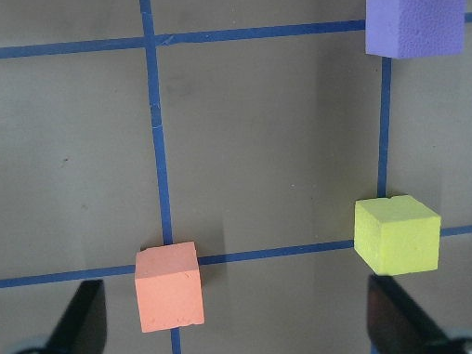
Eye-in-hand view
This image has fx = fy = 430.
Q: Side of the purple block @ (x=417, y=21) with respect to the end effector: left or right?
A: Right.
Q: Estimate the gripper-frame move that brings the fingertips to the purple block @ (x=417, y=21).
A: 6.7 in to the right / 5.0 in up / 8.8 in forward.
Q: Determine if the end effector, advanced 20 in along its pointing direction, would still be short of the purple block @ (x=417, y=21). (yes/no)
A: No.
